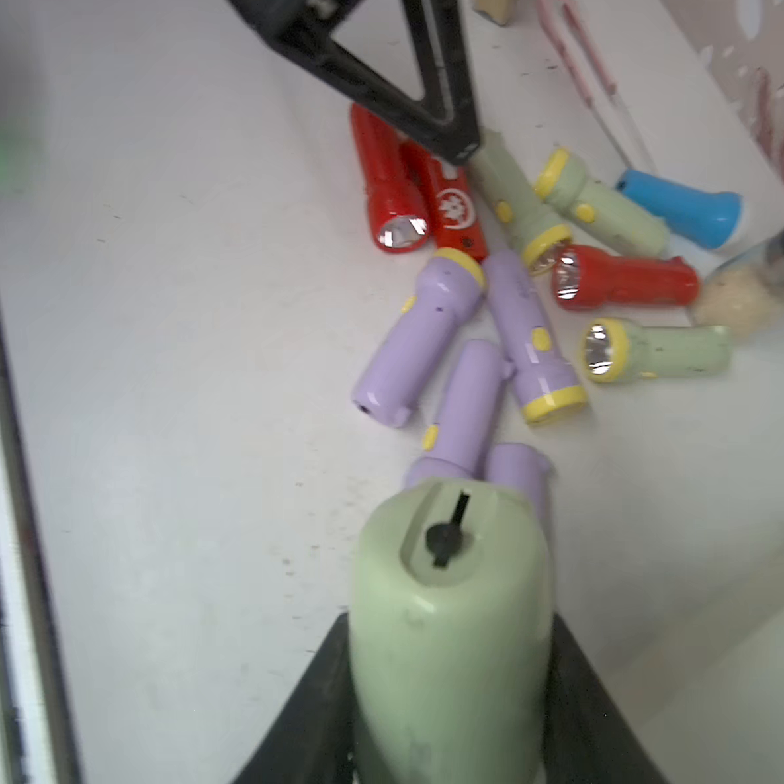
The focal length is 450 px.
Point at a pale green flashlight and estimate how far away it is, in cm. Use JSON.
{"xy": [605, 212], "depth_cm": 37.4}
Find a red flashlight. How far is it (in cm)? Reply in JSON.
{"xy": [595, 278], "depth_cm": 34.0}
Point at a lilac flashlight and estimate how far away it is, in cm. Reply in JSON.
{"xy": [547, 388], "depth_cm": 29.8}
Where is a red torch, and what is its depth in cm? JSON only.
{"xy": [454, 236], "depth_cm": 33.3}
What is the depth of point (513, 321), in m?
0.318
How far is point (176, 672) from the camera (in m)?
0.237
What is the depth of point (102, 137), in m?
0.324
